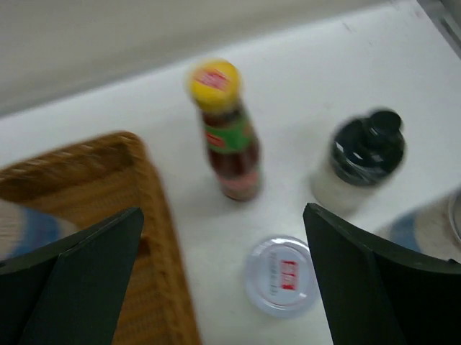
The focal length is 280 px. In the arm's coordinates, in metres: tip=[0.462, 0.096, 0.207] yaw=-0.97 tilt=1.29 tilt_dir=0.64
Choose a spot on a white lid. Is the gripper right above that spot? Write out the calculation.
White lid: at (281, 282)
Going straight down, the gripper lands at: (253, 257)
Offset right in the picture ≈ 0.030 m
Offset up in the picture ≈ -0.031 m
Picture right, in the arm's axes = (cos(yaw), sin(yaw)) = (cos(-0.97), sin(-0.97)) = (0.565, -0.825)
Picture up, in the arm's axes = (-sin(yaw), cos(yaw)) = (0.825, 0.565)
Move = offset right · picture right + offset up · picture up = 0.030 · (0.565, -0.825) + (-0.031) · (0.825, 0.565) = (-0.009, -0.042) m
New position = tip + move = (0.462, 0.096) + (-0.009, -0.042) = (0.453, 0.054) m
Distance to move = √((-0.009)² + (-0.042)²) = 0.043 m
Lined up (within 0.02 m)? 0.043 ≥ 0.02, so no
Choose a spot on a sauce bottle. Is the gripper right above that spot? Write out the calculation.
Sauce bottle: at (233, 143)
Going straight down, the gripper lands at: (253, 257)
Offset right in the picture ≈ 0.001 m
Offset up in the picture ≈ 0.065 m
Picture right, in the arm's axes = (cos(yaw), sin(yaw)) = (cos(-0.97), sin(-0.97)) = (0.565, -0.825)
Picture up, in the arm's axes = (-sin(yaw), cos(yaw)) = (0.825, 0.565)
Move = offset right · picture right + offset up · picture up = 0.001 · (0.565, -0.825) + 0.065 · (0.825, 0.565) = (0.054, 0.036) m
New position = tip + move = (0.462, 0.096) + (0.054, 0.036) = (0.516, 0.132) m
Distance to move = √(0.054² + 0.036²) = 0.065 m
Lined up (within 0.02 m)? 0.065 ≥ 0.02, so no
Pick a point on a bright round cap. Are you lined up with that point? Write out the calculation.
Bright round cap: at (215, 80)
Going straight down, the gripper lands at: (253, 257)
Offset right in the picture ≈ -0.003 m
Offset up in the picture ≈ 0.082 m
Picture right, in the arm's axes = (cos(yaw), sin(yaw)) = (cos(-0.97), sin(-0.97)) = (0.565, -0.825)
Picture up, in the arm's axes = (-sin(yaw), cos(yaw)) = (0.825, 0.565)
Move = offset right · picture right + offset up · picture up = -0.003 · (0.565, -0.825) + 0.082 · (0.825, 0.565) = (0.066, 0.049) m
New position = tip + move = (0.462, 0.096) + (0.066, 0.049) = (0.528, 0.145) m
Distance to move = √(0.066² + 0.049²) = 0.082 m
Lined up (within 0.02 m)? 0.082 ≥ 0.02, so no
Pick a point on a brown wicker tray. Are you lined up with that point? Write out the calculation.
Brown wicker tray: at (82, 182)
Going straight down, the gripper lands at: (253, 257)
Offset right in the picture ≈ -0.215 m
Offset up in the picture ≈ 0.097 m
Picture right, in the arm's axes = (cos(yaw), sin(yaw)) = (cos(-0.97), sin(-0.97)) = (0.565, -0.825)
Picture up, in the arm's axes = (-sin(yaw), cos(yaw)) = (0.825, 0.565)
Move = offset right · picture right + offset up · picture up = -0.215 · (0.565, -0.825) + 0.097 · (0.825, 0.565) = (-0.041, 0.232) m
New position = tip + move = (0.462, 0.096) + (-0.041, 0.232) = (0.421, 0.328) m
Distance to move = √((-0.041)² + 0.232²) = 0.236 m
Lined up (within 0.02 m)? 0.236 ≥ 0.02, so no
